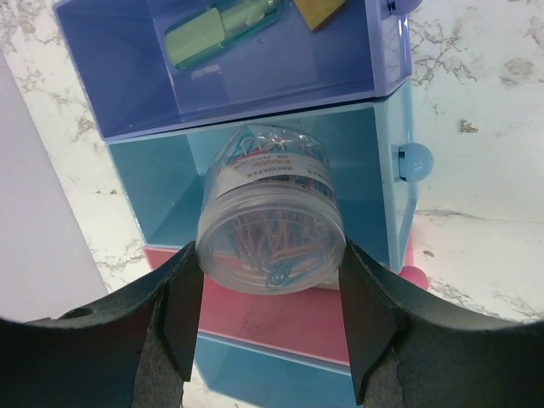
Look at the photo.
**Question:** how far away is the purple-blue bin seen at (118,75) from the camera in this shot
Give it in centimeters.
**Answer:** 21.0 cm

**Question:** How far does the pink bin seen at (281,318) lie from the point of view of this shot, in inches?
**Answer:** 9.3 in

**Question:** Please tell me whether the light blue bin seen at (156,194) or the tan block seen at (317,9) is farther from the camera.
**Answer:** The light blue bin

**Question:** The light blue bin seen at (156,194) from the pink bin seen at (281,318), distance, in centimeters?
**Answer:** 12.3 cm

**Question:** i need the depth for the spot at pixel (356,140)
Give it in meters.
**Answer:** 0.206 m

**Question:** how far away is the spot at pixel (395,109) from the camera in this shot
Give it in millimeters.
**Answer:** 140 mm

